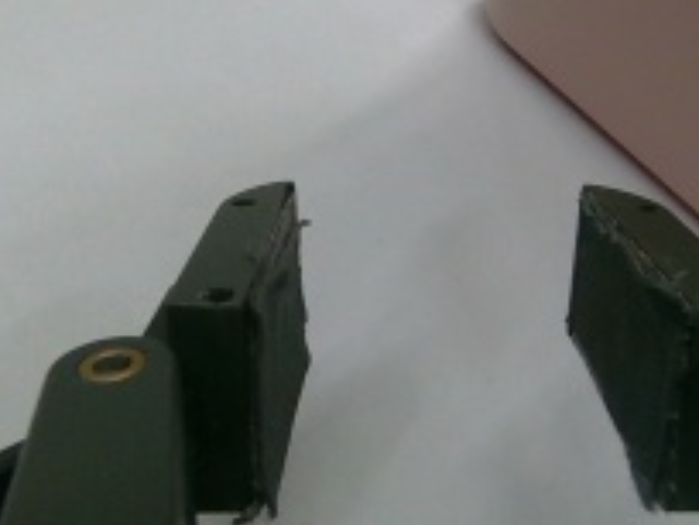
[request] what depth is pixel (x=409, y=5) at
[reply] about 18.9 centimetres
[request] What depth would a depth sensor at the camera report for pixel (x=275, y=272)?
[reply] about 9.1 centimetres
[request] How far does pixel (x=467, y=406) lie from the point of view of this shot?
[reply] about 13.2 centimetres
[request] Along the viewing direction, how far away is pixel (x=553, y=362)?
[reply] about 13.8 centimetres
[request] Measure how far pixel (x=553, y=362) and pixel (x=409, y=5) are from each other.
[reply] about 10.1 centimetres
